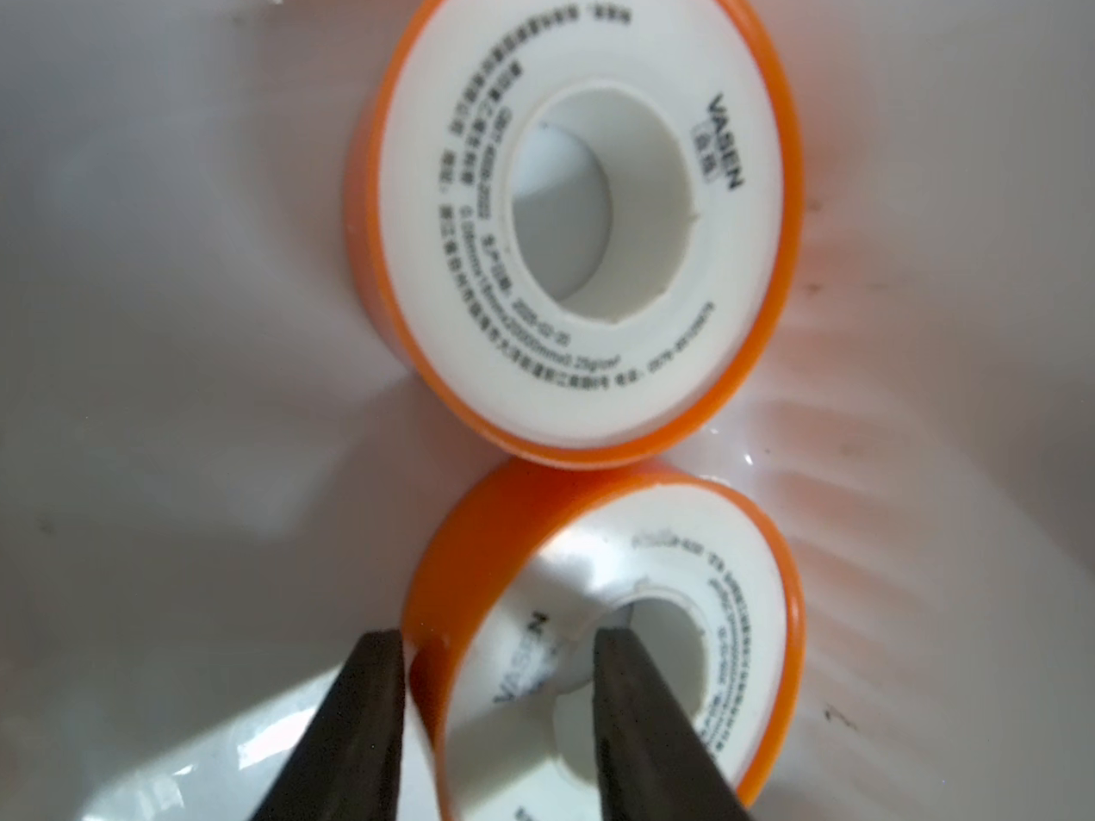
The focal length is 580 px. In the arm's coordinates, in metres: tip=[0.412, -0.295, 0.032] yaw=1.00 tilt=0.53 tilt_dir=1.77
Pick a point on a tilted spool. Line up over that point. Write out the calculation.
Tilted spool: pixel (741, 618)
Where the gripper would land: (496, 657)
Gap right in the picture ≈ 0.041 m
Gap up in the picture ≈ 0.003 m
Picture right, in the arm's axes = (cos(yaw), sin(yaw)) = (cos(1.00), sin(1.00)) = (0.540, 0.841)
Picture up, in the arm's axes = (-sin(yaw), cos(yaw)) = (-0.841, 0.540)
Move = gap right * picture right + gap up * picture up = 0.041 * (0.540, 0.841) + 0.003 * (-0.841, 0.540) = (0.020, 0.036) m
Target = tip + move = (0.412, -0.295) + (0.020, 0.036) = (0.432, -0.259) m
Length of the move = sqrt(0.020^2 + 0.036^2) = 0.041 m
Lined up before moving (within 0.02 m)? 0.041 >= 0.02, so no
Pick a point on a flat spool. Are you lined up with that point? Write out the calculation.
Flat spool: pixel (569, 391)
Where the gripper would land: (496, 657)
Gap right in the picture ≈ 0.006 m
Gap up in the picture ≈ 0.042 m
Picture right, in the arm's axes = (cos(yaw), sin(yaw)) = (cos(1.00), sin(1.00)) = (0.540, 0.841)
Picture up, in the arm's axes = (-sin(yaw), cos(yaw)) = (-0.841, 0.540)
Move = gap right * picture right + gap up * picture up = 0.006 * (0.540, 0.841) + 0.042 * (-0.841, 0.540) = (-0.032, 0.028) m
Target = tip + move = (0.412, -0.295) + (-0.032, 0.028) = (0.380, -0.267) m
Length of the move = sqrt((-0.032)^2 + 0.028^2) = 0.043 m
Lined up (within 0.02 m)? 0.043 >= 0.02, so no
